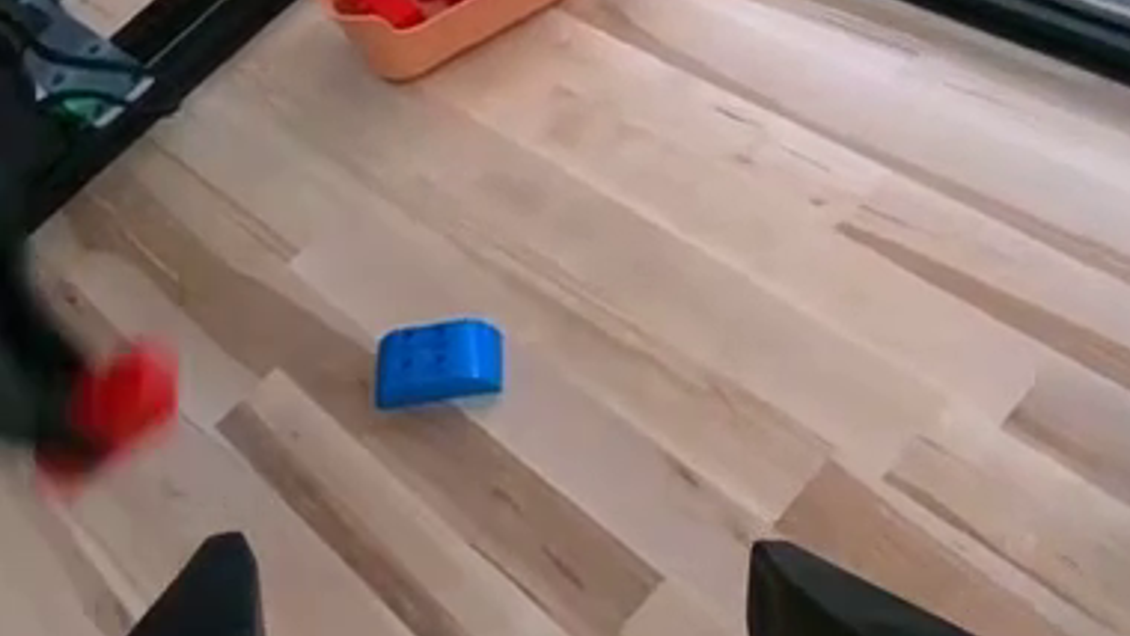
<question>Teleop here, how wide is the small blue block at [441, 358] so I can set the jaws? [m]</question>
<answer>~0.036m.</answer>
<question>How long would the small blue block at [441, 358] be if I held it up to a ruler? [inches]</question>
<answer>~2.4in.</answer>
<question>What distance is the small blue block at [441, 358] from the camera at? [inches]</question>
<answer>~17.8in.</answer>
